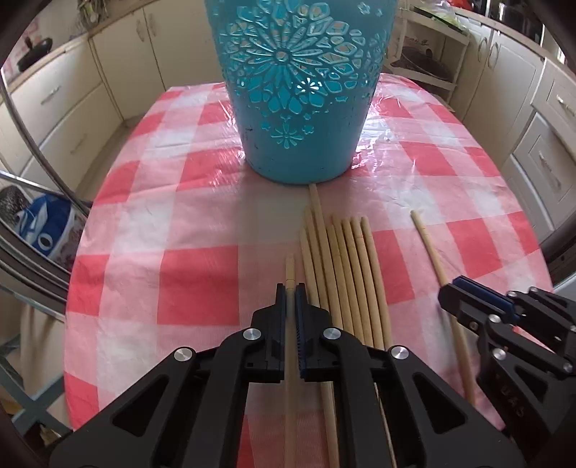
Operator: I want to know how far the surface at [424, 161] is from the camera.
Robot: 19.6 centimeters
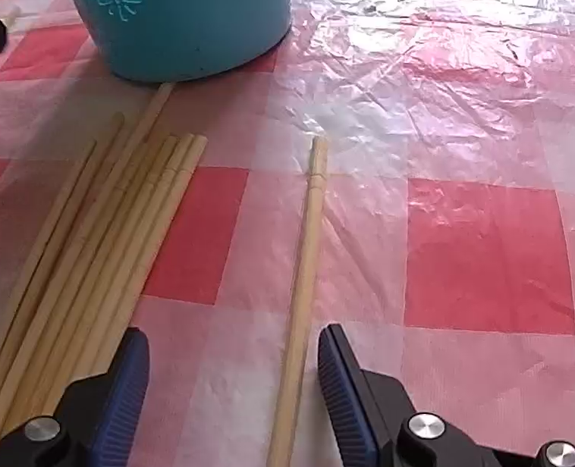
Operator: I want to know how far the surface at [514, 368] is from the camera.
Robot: 12.0 centimeters
